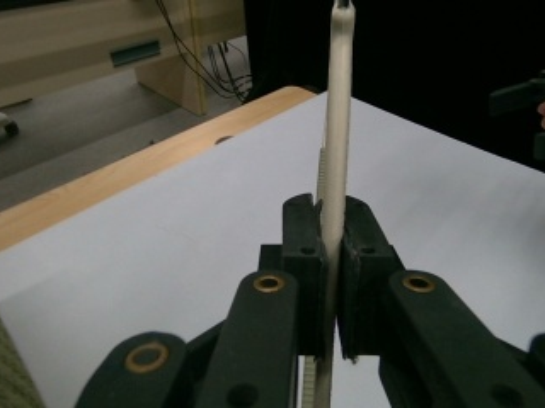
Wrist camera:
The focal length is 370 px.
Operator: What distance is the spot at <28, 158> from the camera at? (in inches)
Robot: 61.5 inches.
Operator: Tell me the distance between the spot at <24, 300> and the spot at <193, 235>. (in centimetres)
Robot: 17.1 centimetres.
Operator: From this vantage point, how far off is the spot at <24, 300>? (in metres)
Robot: 0.361 metres.
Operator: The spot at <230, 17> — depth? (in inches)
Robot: 67.1 inches.
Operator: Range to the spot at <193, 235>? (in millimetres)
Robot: 427 millimetres.
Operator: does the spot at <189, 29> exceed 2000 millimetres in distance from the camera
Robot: No.
